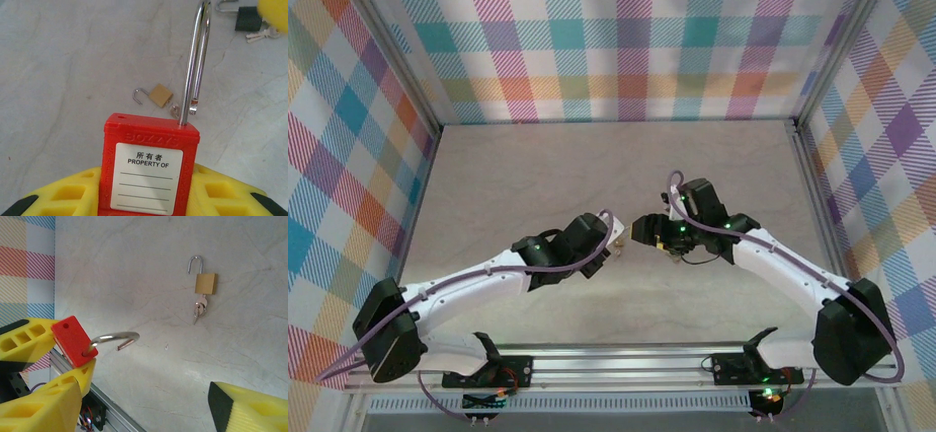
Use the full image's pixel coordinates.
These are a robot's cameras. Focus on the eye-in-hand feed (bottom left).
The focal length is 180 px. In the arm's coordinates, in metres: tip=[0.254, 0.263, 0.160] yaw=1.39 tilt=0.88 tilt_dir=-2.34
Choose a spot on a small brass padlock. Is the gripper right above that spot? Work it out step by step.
Small brass padlock: pixel (205, 283)
Spot straight below the gripper: (239, 352)
Error right in the image ≈ -0.033 m
Error up in the image ≈ 0.080 m
Image right, in the arm's axes = (cos(yaw), sin(yaw)) = (cos(1.39), sin(1.39)) = (0.180, 0.984)
Image up, in the arm's axes = (-sin(yaw), cos(yaw)) = (-0.984, 0.180)
Move = error right × image right + error up × image up = -0.033 × (0.180, 0.984) + 0.080 × (-0.984, 0.180) = (-0.085, -0.018) m
New position = tip + move = (0.254, 0.263) + (-0.085, -0.018) = (0.169, 0.245) m
Distance to move = √((-0.085)² + (-0.018)²) = 0.087 m
Lined up (within 0.02 m)? 0.087 ≥ 0.02, so no
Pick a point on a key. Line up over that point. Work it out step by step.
Key: pixel (199, 310)
Spot straight below the gripper: (239, 352)
Error right in the image ≈ -0.045 m
Error up in the image ≈ 0.049 m
Image right, in the arm's axes = (cos(yaw), sin(yaw)) = (cos(1.39), sin(1.39)) = (0.180, 0.984)
Image up, in the arm's axes = (-sin(yaw), cos(yaw)) = (-0.984, 0.180)
Move = error right × image right + error up × image up = -0.045 × (0.180, 0.984) + 0.049 × (-0.984, 0.180) = (-0.056, -0.035) m
New position = tip + move = (0.254, 0.263) + (-0.056, -0.035) = (0.198, 0.228) m
Distance to move = √((-0.056)² + (-0.035)²) = 0.066 m
Lined up before moving (within 0.02 m)? 0.066 ≥ 0.02, so no
